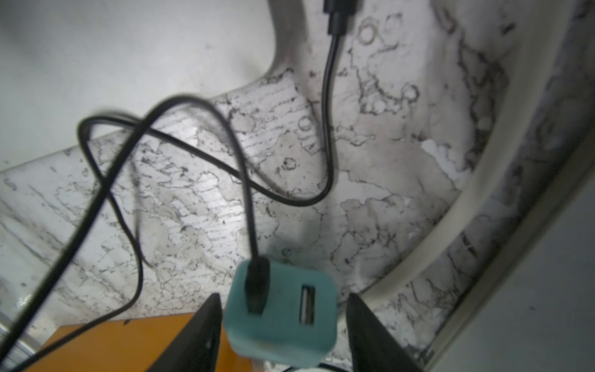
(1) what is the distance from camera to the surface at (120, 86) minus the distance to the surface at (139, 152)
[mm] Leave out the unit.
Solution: -22
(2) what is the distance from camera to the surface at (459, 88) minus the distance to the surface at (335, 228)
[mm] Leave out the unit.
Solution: -27
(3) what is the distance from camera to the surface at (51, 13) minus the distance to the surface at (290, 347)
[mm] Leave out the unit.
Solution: -26
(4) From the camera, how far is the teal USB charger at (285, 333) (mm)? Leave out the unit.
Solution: 84
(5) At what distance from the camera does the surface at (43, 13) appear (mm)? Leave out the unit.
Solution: 58
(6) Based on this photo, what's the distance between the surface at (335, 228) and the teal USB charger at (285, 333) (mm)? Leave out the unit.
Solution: 44
